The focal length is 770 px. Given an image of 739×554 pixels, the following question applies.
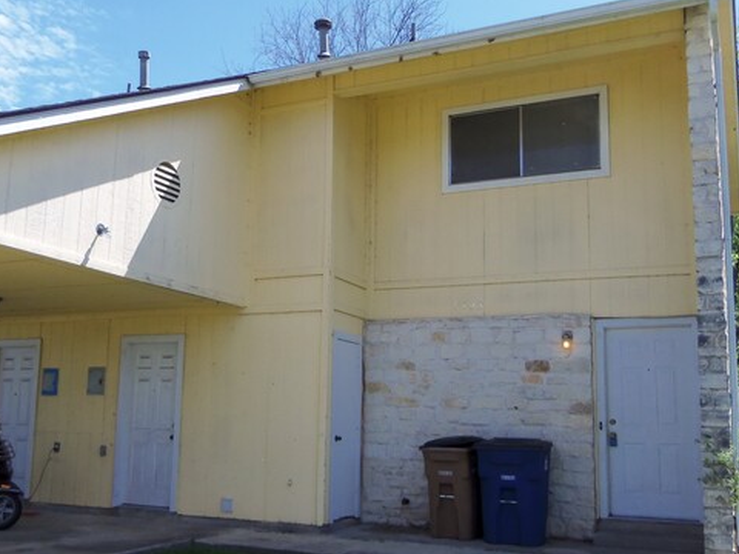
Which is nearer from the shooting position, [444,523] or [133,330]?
[444,523]

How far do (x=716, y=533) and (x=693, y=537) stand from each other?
1.06 m

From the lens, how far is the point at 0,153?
5748mm

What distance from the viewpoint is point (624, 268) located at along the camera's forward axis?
8274 millimetres

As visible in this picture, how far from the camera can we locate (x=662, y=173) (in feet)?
27.3

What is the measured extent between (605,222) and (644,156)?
31.5 inches

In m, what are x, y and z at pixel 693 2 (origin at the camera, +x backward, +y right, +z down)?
(-7.27, 2.94, -2.49)

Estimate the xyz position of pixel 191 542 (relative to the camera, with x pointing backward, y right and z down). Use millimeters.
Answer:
(-7285, -1711, 2555)

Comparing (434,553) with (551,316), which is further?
(551,316)

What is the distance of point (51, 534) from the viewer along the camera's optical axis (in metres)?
7.61

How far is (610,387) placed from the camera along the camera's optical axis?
8136 mm

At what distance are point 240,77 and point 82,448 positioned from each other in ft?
16.4

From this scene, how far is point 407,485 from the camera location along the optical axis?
865 centimetres

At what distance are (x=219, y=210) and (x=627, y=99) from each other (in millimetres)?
4618

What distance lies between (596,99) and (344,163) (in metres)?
2.91

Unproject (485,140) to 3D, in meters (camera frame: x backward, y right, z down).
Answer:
(-9.20, 1.36, -1.59)

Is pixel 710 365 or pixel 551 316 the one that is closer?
pixel 710 365

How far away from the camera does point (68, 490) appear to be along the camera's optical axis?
9581mm

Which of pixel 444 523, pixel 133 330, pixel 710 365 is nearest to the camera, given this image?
pixel 710 365

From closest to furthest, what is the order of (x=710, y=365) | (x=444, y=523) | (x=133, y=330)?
(x=710, y=365), (x=444, y=523), (x=133, y=330)

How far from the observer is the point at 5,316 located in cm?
1029

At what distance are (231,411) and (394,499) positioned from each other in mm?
2103

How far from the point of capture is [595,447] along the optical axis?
798 centimetres
